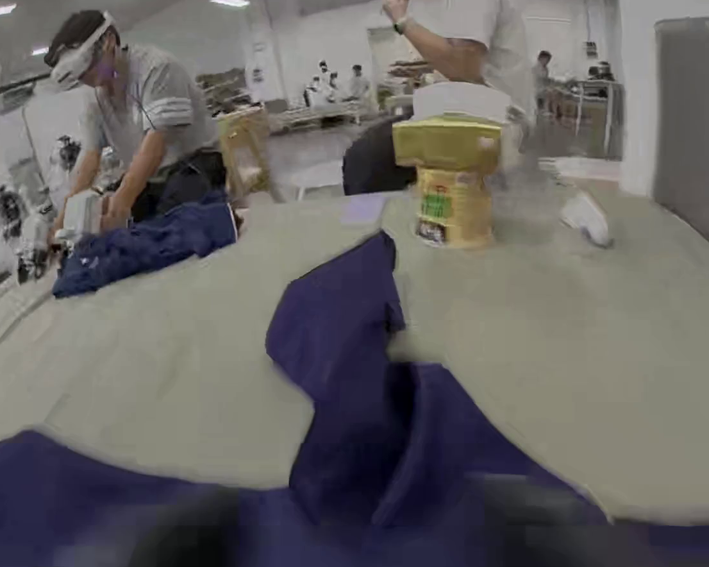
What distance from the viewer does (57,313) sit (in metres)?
0.537

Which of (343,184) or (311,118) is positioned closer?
(343,184)

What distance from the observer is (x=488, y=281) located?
39.9 cm

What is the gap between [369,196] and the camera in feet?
2.445

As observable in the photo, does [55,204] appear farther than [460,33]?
Yes

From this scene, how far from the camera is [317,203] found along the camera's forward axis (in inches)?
30.13

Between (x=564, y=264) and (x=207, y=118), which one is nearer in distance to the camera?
(x=564, y=264)

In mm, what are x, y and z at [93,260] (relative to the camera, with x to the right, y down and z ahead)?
(-510, -57, 599)

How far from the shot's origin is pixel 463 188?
1.499 feet

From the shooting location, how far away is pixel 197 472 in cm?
23.1

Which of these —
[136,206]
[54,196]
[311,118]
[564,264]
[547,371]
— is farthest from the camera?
[311,118]

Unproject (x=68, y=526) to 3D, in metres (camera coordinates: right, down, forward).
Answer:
(-0.220, 0.176, 0.176)

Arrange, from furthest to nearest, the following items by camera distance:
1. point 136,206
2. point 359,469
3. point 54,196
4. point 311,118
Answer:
point 311,118
point 54,196
point 136,206
point 359,469

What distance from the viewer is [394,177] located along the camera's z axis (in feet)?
2.839

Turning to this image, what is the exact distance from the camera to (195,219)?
0.635 meters

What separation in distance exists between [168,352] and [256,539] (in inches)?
10.19

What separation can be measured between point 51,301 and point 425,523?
0.811m

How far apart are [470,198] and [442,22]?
63.2 cm

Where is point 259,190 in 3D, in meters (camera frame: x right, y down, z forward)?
(-0.393, -0.391, 1.460)

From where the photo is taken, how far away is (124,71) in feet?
3.002

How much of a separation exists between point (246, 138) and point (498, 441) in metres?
1.395

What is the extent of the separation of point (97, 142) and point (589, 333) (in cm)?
142.4

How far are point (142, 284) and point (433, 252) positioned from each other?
0.472m
